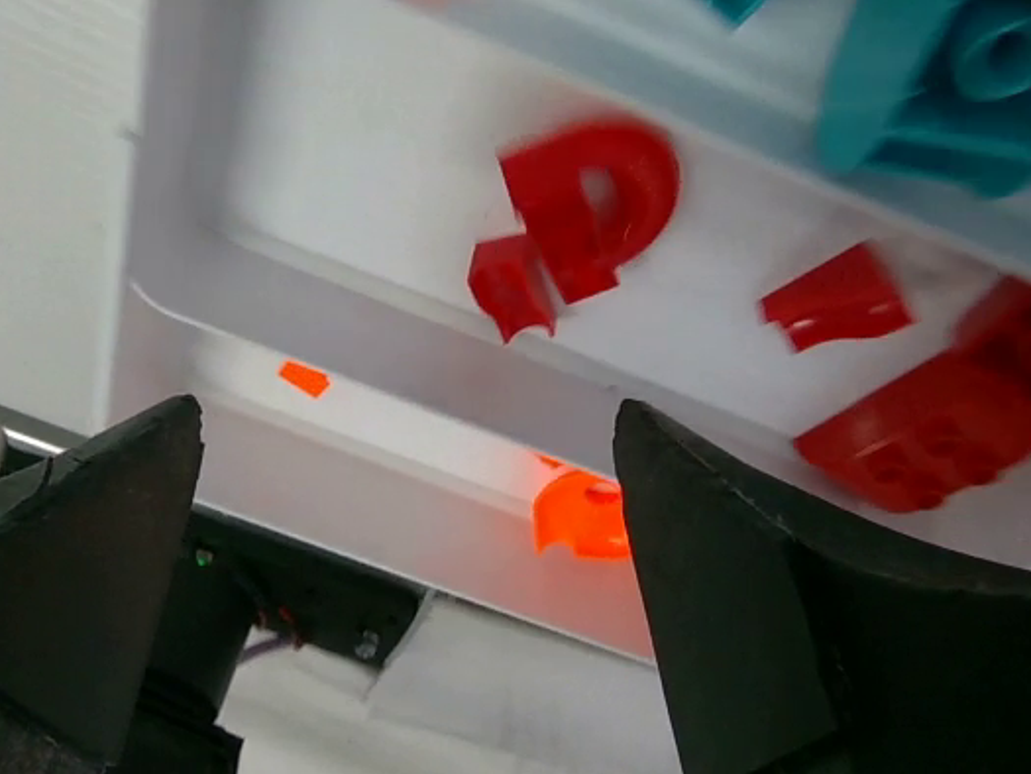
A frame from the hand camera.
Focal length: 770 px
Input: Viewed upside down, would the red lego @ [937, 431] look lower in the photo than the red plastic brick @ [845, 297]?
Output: no
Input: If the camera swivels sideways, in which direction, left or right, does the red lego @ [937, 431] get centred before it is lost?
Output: right
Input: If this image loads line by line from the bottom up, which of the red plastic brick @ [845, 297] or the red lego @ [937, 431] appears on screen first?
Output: the red lego
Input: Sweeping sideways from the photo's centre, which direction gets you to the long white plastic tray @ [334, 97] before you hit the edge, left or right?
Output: left
